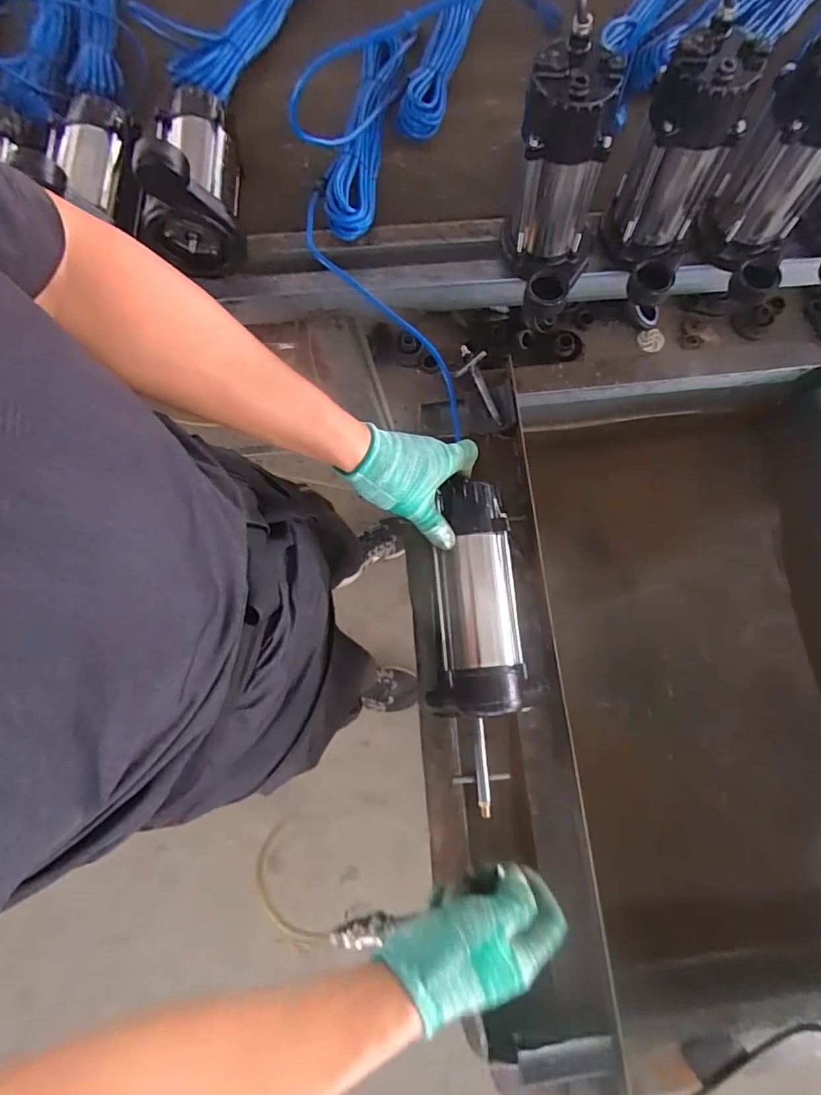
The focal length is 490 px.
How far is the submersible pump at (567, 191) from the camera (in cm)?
57.6
